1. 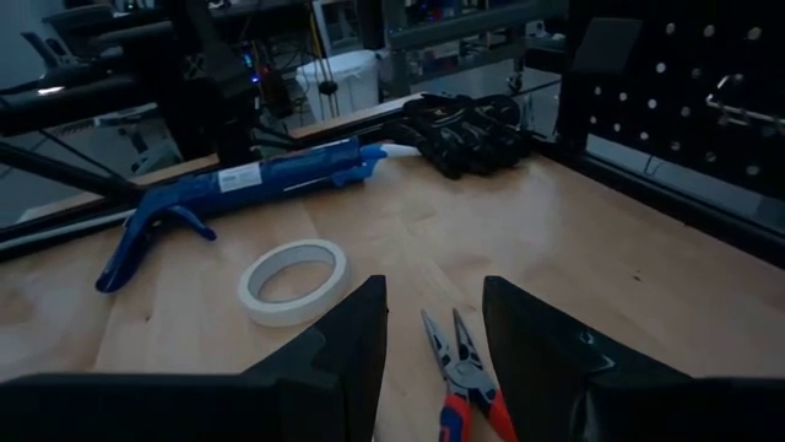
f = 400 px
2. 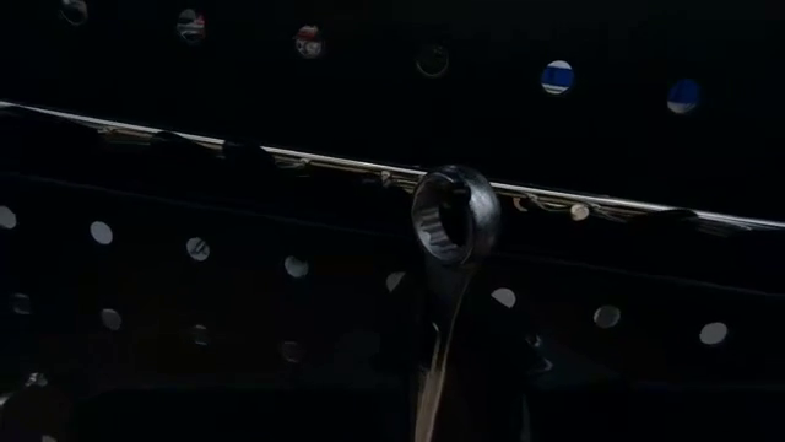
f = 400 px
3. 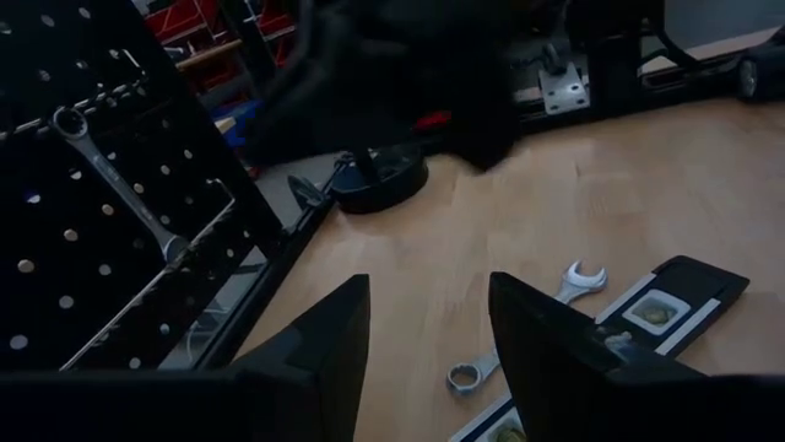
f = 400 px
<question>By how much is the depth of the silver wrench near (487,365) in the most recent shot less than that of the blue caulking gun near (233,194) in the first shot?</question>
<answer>9.2 inches.</answer>
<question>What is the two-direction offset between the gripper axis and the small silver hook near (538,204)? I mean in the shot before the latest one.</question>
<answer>Right by 1.3 inches, up by 0.7 inches.</answer>
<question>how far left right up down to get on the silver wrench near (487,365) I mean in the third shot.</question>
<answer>Right by 2.0 inches, down by 4.7 inches.</answer>
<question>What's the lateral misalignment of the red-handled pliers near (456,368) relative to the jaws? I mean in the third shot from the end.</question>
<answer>Right by 1.1 inches.</answer>
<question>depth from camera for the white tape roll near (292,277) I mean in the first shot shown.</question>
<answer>15.0 inches.</answer>
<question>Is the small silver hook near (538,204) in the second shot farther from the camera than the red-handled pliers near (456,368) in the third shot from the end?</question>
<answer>No.</answer>
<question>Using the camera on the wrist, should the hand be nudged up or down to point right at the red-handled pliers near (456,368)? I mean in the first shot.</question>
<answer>Down.</answer>
